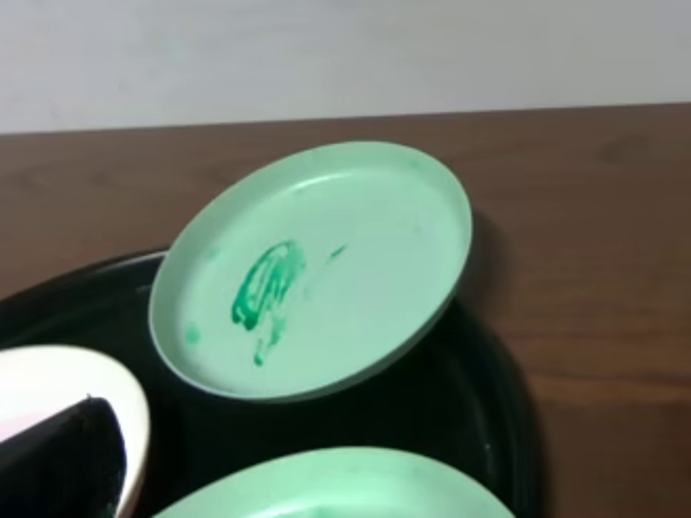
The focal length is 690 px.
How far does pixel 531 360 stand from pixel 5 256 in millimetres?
403

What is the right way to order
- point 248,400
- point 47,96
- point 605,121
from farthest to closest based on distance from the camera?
point 47,96
point 605,121
point 248,400

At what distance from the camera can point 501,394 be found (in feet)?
1.050

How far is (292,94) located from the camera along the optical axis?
63.6cm

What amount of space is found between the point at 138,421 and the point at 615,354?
0.752ft

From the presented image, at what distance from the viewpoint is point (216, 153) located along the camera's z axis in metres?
0.632

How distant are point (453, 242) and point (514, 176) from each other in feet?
0.495

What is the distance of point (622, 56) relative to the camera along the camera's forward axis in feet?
1.706

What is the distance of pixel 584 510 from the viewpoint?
0.267 metres

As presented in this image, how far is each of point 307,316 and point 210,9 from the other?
354mm

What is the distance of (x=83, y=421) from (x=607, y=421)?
25.4cm

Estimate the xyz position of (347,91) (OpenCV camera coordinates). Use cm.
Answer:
(0.4, -15.1, 61.7)

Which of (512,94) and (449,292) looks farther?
(512,94)

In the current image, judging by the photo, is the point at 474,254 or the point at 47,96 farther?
the point at 47,96

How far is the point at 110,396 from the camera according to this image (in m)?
0.358

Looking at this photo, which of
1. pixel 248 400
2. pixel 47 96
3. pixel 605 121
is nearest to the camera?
pixel 248 400

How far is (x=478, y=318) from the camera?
1.201 ft

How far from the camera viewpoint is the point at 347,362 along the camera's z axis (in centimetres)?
34.5

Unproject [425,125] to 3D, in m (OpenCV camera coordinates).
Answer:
(0.072, -0.117, 0.596)

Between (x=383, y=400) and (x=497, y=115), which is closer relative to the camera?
(x=383, y=400)

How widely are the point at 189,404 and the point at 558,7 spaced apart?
0.395 metres

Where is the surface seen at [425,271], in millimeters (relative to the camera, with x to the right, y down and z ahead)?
(45, 7, 370)

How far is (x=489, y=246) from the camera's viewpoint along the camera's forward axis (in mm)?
428
